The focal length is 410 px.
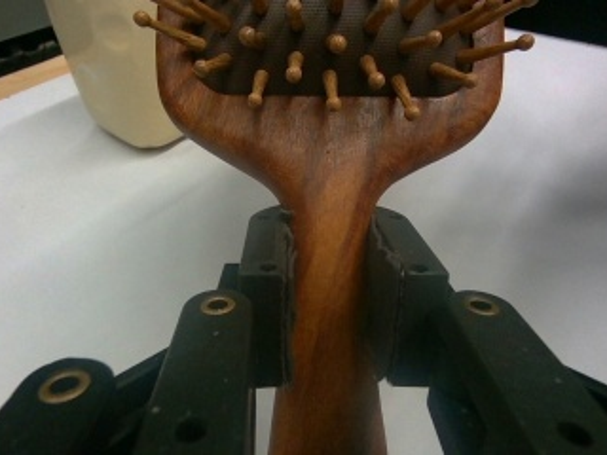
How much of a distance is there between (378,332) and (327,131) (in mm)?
42

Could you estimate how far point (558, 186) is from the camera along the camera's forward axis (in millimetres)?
271

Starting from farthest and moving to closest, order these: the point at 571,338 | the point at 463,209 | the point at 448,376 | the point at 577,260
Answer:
1. the point at 463,209
2. the point at 577,260
3. the point at 571,338
4. the point at 448,376

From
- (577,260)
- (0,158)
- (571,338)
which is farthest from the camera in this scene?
(0,158)

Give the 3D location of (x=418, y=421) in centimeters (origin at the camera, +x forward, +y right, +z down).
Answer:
(16.5, 4.5, 7.7)

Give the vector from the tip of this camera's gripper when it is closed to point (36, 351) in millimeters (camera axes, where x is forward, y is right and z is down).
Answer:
(68, -126, 49)

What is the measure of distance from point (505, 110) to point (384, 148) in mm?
300

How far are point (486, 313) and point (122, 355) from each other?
16.4cm

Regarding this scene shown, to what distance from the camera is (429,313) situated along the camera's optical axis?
73mm

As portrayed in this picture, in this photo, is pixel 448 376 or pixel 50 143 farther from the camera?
pixel 50 143

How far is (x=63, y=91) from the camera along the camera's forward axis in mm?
355

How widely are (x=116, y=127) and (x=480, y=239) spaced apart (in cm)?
24.7

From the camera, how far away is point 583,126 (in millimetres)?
323

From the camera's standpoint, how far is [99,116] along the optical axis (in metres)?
0.286

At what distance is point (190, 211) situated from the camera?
0.249 meters

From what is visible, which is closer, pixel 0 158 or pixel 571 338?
pixel 571 338

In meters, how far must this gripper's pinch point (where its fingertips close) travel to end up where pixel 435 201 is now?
0.166

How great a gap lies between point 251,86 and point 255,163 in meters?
0.016

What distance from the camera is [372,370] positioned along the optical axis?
84 millimetres

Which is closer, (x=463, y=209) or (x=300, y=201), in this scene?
(x=300, y=201)

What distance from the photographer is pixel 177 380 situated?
0.053 metres

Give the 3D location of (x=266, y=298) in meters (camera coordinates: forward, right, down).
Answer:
(0.071, -0.006, 0.012)

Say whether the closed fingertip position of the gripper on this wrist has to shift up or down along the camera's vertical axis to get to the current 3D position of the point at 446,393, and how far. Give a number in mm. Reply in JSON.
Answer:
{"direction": "down", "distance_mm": 20}

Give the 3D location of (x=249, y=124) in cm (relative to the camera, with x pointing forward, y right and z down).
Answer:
(8.5, -1.1, -2.1)

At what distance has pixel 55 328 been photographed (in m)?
0.190

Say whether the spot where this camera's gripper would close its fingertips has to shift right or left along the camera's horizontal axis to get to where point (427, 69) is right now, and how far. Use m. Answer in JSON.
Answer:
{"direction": "right", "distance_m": 0.021}

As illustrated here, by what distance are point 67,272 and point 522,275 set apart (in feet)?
0.789
